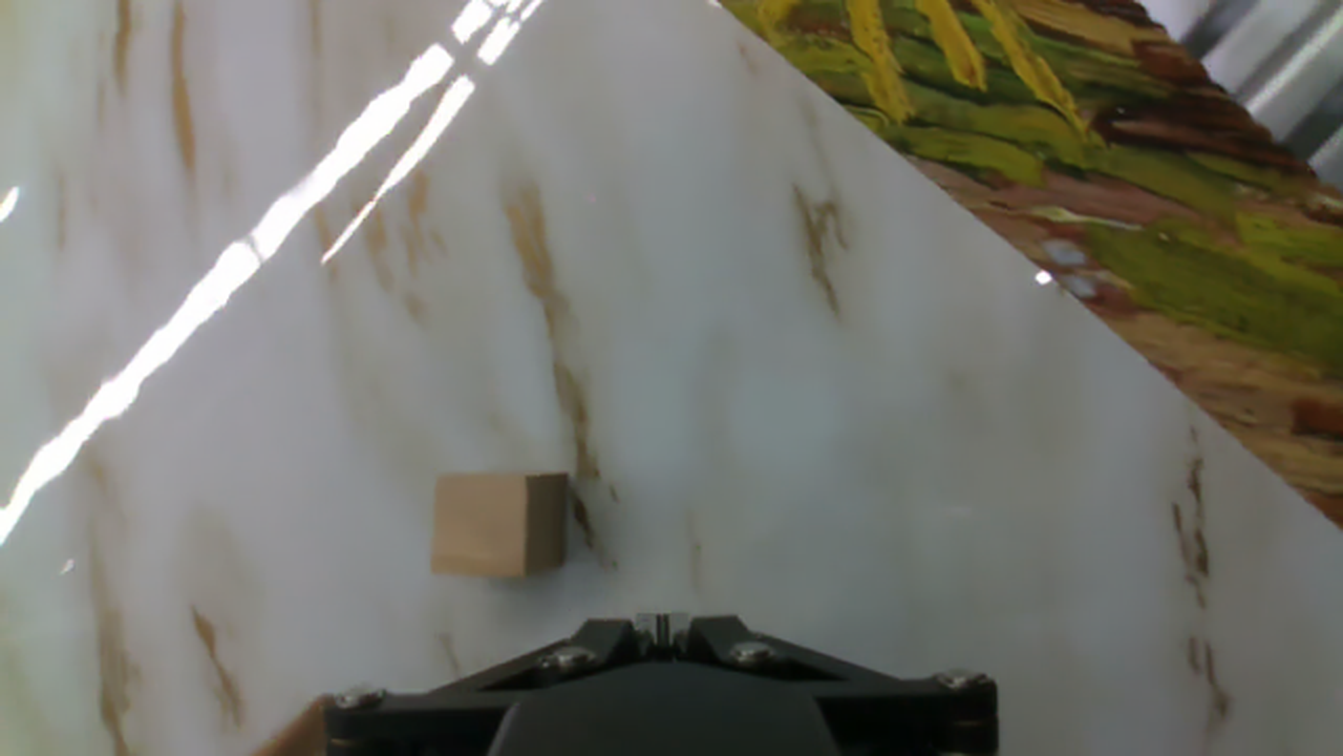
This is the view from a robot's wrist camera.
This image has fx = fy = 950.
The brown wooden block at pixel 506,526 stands 29 mm high.
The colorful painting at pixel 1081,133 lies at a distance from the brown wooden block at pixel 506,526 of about 206 mm.
